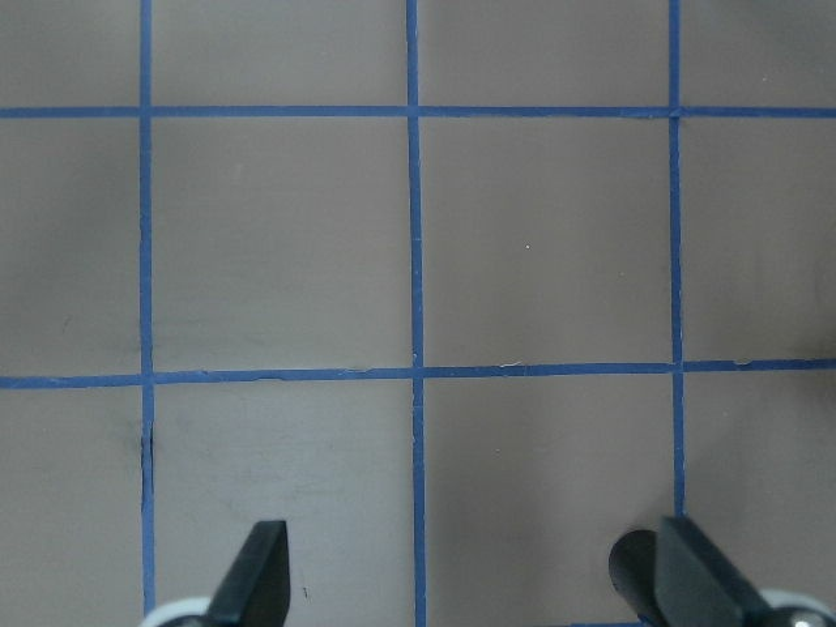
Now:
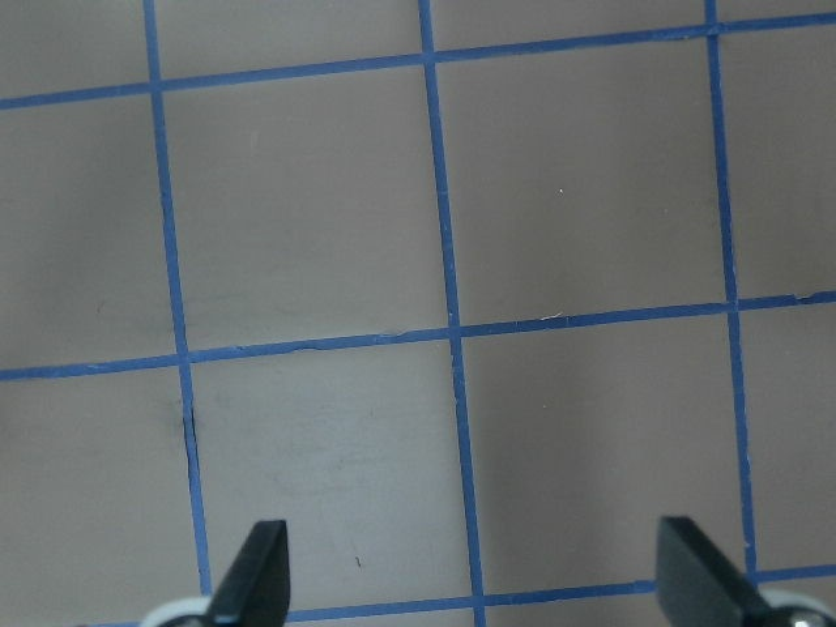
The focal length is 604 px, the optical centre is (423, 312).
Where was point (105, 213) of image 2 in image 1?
[82, 229]
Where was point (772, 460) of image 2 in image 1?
[705, 514]
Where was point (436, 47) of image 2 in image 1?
[421, 102]
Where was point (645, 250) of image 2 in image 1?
[601, 308]
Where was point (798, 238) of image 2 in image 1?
[740, 309]
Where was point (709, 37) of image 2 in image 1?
[672, 118]
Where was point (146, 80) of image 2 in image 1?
[137, 104]
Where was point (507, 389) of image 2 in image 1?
[463, 431]
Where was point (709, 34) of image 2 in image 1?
[672, 116]
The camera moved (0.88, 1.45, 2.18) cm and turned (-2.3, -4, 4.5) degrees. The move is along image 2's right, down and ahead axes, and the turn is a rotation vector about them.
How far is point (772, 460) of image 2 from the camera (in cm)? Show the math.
Match in image 1: (705, 514)
Lens distortion: small
Without the rotation = (705, 514) rotated by (2.3, 4, -4.5) degrees = (769, 469)
Disparity in y = 469 - 460 = 9 px, too small to triangulate
Depth by eye ≈ 52.4 cm
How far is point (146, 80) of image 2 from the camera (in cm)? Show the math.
Match in image 1: (137, 104)
Lens distortion: small
Without the rotation = (137, 104) rotated by (2.3, 4, -4.5) degrees = (168, 105)
Disparity in y = 105 - 80 = 25 px
Pixels from centre = 105 - 312 = -207 px
Depth = (focal length × move down - pixels from centre × move ahead) / disparity = (604 × 1.45 - (-207) × 2.18) / 25 = (875.8 - (-451.26)) / 25 = 1327.06 / 25 = 53.1 cm
